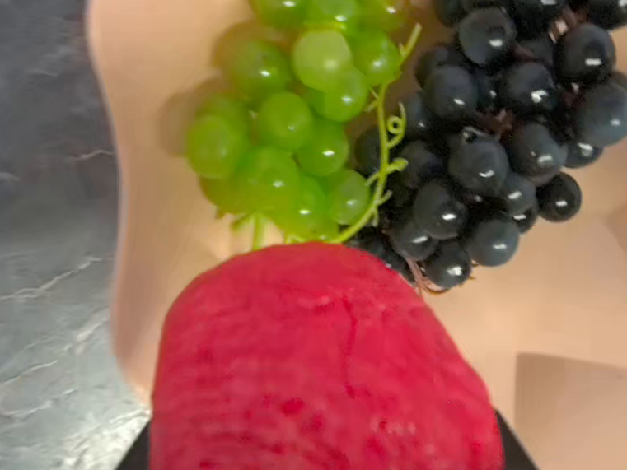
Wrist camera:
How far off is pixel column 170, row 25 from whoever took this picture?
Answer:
Pixel column 170, row 25 appears at a camera distance of 6.5in.
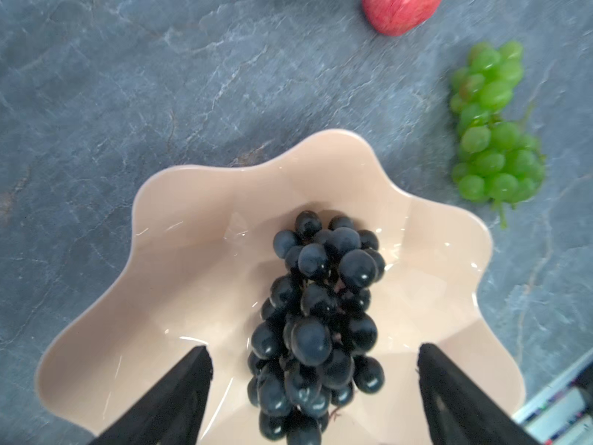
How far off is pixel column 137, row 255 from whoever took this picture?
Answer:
Pixel column 137, row 255 appears at a camera distance of 5.4in.
